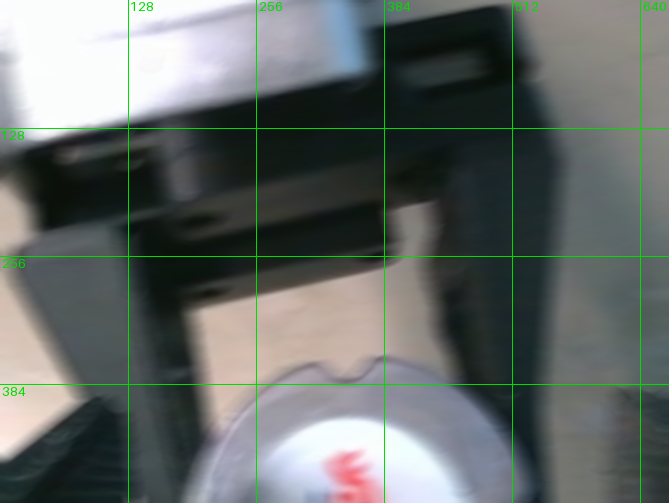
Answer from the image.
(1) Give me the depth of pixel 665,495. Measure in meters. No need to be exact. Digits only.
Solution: 0.08
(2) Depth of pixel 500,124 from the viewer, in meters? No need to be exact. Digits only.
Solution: 0.15
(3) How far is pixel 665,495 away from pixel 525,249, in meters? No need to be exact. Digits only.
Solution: 0.07
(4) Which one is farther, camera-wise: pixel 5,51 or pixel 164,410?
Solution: pixel 164,410
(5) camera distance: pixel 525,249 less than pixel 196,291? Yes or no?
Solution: yes
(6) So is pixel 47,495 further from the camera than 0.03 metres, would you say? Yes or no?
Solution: yes
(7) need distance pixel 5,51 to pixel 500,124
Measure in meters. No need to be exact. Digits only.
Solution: 0.09
